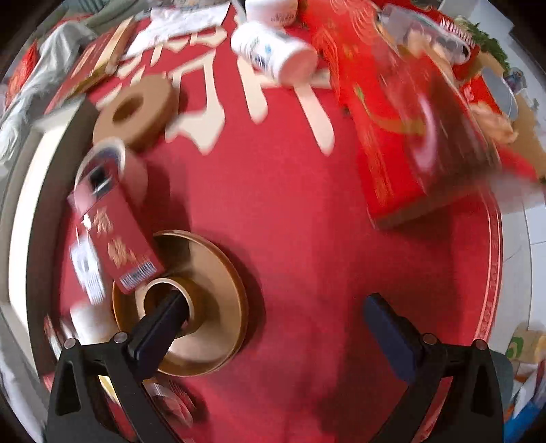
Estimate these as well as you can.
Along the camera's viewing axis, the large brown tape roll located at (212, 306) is 0.11 metres out.
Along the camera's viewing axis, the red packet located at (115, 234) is 0.09 metres out.
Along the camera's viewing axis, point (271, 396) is 0.10 metres out.
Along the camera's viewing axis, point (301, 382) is 0.10 metres out.
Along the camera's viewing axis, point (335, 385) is 0.10 metres out.
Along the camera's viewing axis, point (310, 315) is 0.11 metres out.
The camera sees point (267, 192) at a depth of 0.12 metres.
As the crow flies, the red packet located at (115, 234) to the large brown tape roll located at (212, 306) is 0.07 metres.
